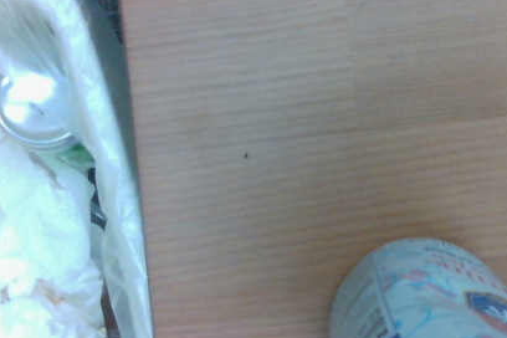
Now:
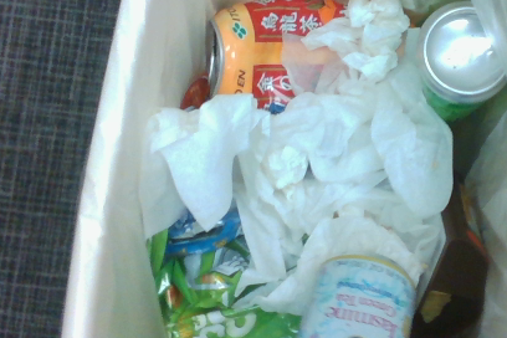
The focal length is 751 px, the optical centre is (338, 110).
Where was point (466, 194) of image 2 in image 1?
hidden
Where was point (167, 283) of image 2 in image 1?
out of view
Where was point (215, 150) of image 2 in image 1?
out of view
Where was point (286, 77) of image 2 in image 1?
out of view
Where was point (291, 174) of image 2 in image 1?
out of view
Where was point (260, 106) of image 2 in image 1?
out of view
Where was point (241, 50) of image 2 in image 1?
out of view
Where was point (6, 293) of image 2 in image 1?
out of view
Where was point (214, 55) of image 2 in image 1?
out of view
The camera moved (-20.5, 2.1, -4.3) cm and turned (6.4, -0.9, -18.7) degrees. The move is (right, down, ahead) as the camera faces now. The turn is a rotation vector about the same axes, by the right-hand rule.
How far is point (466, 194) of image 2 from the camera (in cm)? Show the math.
Same point in image 1: hidden, so can't triangulate
Depth by eye ≈ 45.2 cm
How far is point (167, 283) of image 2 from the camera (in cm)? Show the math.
Same point in image 1: out of view, so can't triangulate
Depth by eye ≈ 46.0 cm
